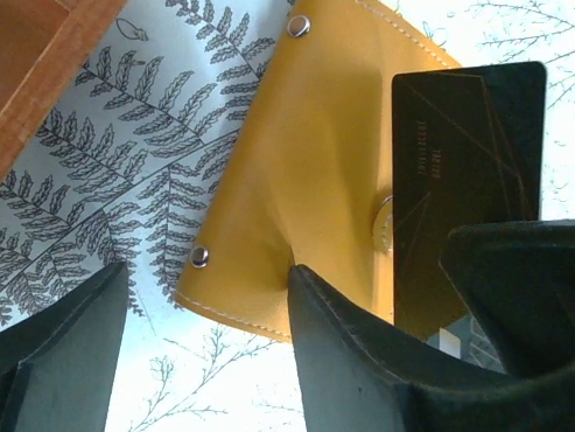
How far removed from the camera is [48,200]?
133mm

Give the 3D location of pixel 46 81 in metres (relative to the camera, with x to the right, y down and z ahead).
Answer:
(-0.043, -0.024, 0.084)

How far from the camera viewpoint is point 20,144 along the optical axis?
8.4cm

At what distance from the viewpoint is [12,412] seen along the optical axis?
6.2cm

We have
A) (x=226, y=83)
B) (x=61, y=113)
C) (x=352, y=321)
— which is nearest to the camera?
(x=352, y=321)

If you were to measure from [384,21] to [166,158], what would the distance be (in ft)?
0.25

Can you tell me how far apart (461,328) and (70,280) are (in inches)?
4.25

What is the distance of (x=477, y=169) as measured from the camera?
123 mm

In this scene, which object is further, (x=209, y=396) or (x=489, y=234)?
(x=209, y=396)

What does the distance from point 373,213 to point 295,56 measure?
0.05m

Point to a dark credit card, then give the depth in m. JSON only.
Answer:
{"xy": [465, 153], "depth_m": 0.125}

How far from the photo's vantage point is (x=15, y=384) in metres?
0.06

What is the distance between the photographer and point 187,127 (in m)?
0.15

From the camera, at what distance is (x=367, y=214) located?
0.529 feet

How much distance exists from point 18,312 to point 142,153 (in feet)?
0.19

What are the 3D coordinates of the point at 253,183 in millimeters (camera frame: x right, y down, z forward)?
(-10, -9, 145)

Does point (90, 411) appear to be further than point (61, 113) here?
No

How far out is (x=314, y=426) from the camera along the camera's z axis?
0.12 metres
